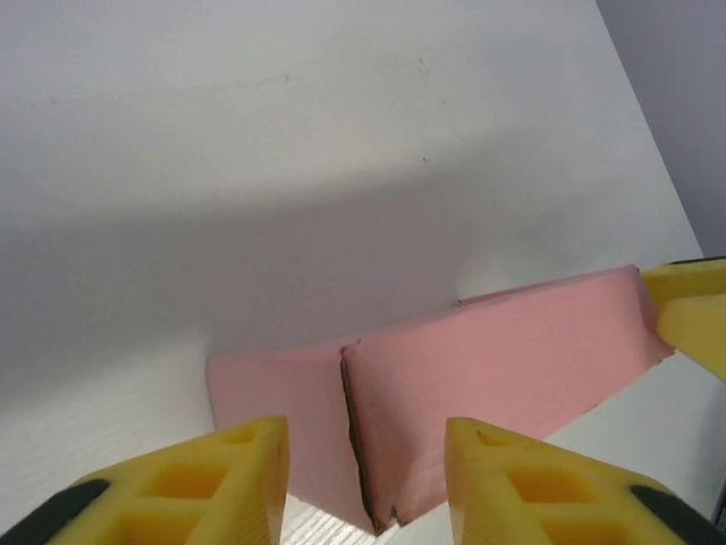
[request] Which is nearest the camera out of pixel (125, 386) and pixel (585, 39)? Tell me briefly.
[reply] Pretty sure it's pixel (125, 386).
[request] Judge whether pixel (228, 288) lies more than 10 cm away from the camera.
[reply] yes
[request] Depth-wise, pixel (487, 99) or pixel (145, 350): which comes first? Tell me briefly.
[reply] That's pixel (145, 350).
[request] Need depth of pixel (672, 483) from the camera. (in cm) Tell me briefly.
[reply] 35.5 cm.
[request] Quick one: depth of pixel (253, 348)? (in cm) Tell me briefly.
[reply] About 18.7 cm.
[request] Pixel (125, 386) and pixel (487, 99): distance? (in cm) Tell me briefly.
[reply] About 29.9 cm apart.
